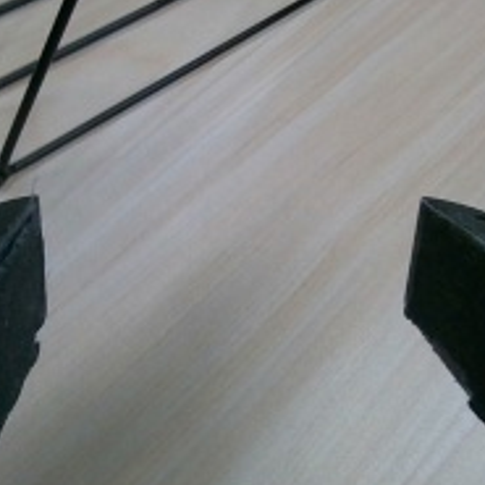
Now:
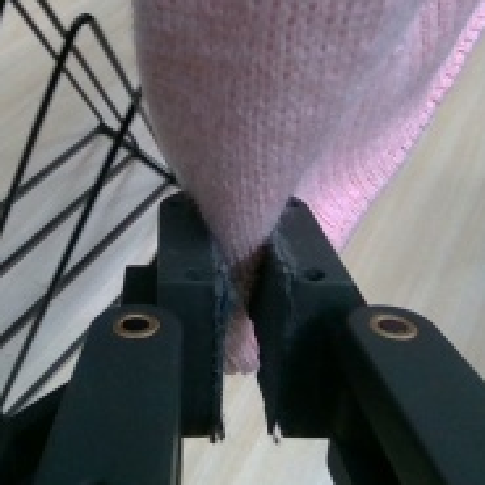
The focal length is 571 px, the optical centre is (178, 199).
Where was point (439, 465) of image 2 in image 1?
on the gripper
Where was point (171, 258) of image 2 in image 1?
on the gripper
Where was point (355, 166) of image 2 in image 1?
out of view
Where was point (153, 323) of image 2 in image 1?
on the gripper
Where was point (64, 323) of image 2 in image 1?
out of view
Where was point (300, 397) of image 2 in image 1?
on the gripper
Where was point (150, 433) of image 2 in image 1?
on the gripper
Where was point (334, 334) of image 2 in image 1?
on the gripper
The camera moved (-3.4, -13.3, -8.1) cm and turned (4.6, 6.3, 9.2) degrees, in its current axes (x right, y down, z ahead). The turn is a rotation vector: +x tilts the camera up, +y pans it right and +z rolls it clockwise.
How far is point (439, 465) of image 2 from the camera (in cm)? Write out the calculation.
In image 1: it moves with the camera, so can't triangulate
Depth by eye ≈ 5.1 cm
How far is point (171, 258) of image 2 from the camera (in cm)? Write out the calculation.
In image 1: it moves with the camera, so can't triangulate
Depth by eye ≈ 8.8 cm
